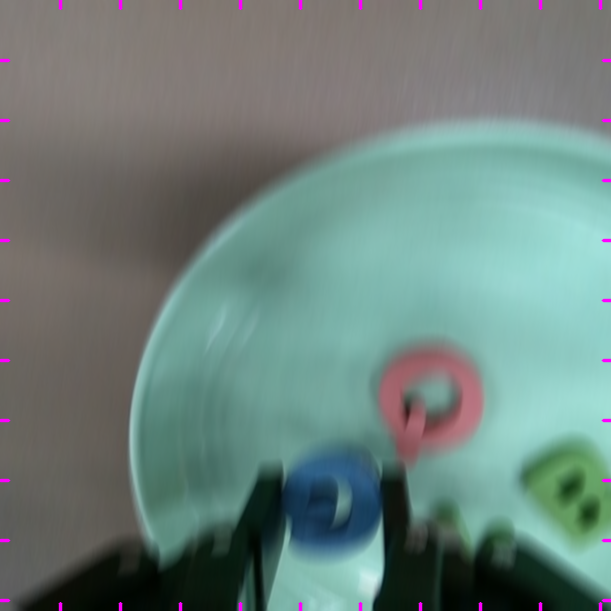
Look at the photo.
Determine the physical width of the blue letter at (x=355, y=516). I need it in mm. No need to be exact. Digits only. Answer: 29
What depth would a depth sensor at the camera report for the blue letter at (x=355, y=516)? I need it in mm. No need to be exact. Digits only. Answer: 147
